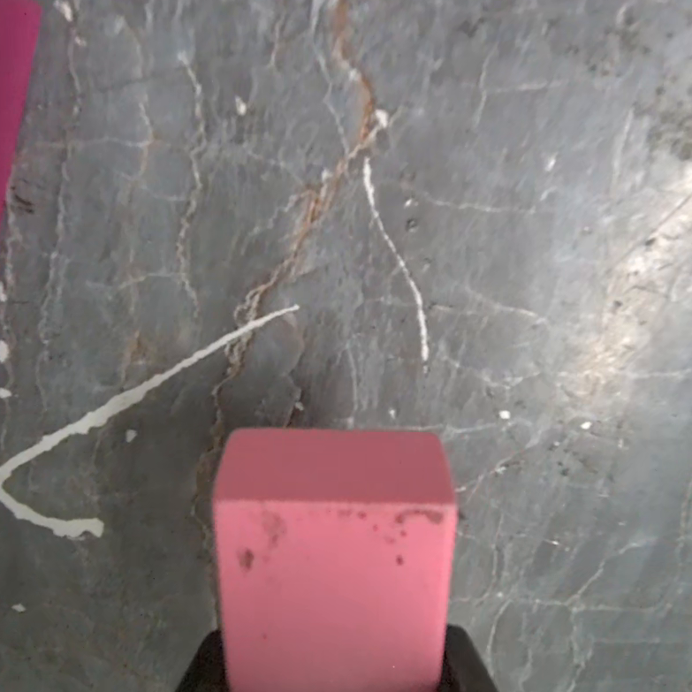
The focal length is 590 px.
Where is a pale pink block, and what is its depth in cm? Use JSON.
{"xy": [335, 506], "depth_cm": 6.7}
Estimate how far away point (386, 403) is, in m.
0.103
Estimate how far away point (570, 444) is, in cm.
10.6
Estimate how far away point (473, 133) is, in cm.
9.0
